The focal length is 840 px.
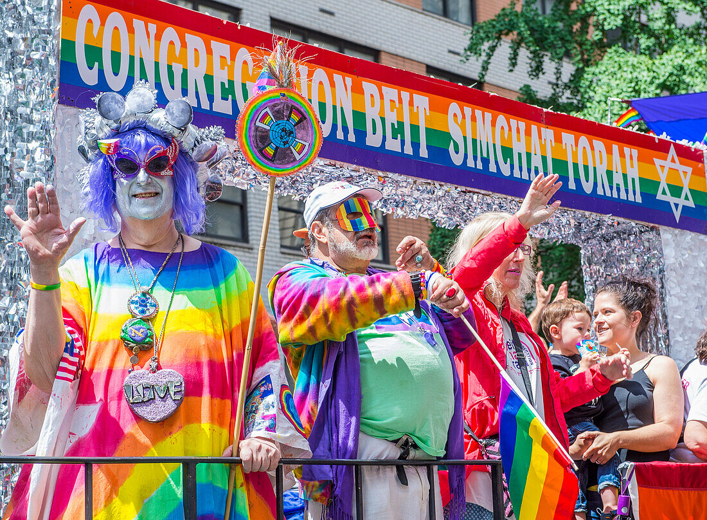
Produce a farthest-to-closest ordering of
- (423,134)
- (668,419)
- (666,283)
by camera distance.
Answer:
(666,283), (423,134), (668,419)

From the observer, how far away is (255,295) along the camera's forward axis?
2463 mm

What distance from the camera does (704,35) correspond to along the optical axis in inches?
450

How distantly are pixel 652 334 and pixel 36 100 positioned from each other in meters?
4.79

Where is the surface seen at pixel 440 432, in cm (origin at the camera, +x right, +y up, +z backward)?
(30, -59, -287)

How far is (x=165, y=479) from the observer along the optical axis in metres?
2.35

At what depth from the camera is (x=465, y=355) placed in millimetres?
3484

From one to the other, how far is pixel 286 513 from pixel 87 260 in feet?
4.05

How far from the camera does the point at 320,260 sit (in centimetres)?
311

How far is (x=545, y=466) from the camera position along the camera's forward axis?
2.73m

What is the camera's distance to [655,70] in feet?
34.7

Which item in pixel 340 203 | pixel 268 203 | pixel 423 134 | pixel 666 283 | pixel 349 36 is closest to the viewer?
pixel 268 203

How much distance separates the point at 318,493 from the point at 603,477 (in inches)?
65.3

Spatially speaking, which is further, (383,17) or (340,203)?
(383,17)

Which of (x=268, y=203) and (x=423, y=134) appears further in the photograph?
(x=423, y=134)

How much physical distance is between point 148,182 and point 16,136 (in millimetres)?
1389

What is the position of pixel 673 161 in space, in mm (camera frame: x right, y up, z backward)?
(2505, 766, -6574)

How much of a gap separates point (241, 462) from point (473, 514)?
1.19 meters

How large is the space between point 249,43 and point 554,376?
234 cm

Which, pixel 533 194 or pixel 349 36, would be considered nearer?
pixel 533 194

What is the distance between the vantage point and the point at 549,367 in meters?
3.66

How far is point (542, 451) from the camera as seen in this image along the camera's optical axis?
108 inches

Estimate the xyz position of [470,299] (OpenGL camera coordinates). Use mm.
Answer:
(474, -160, -3400)
